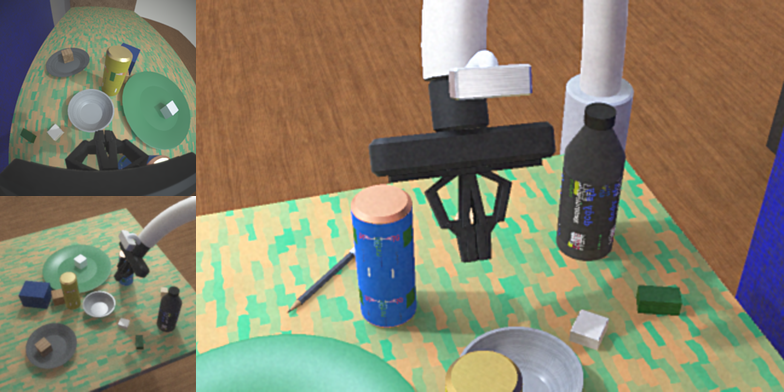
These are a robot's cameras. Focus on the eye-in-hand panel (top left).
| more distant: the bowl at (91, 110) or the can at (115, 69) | The bowl |
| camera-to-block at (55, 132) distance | 22 centimeters |
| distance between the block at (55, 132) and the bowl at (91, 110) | 10 centimeters |
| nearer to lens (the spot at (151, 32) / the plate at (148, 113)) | The plate at (148, 113) |
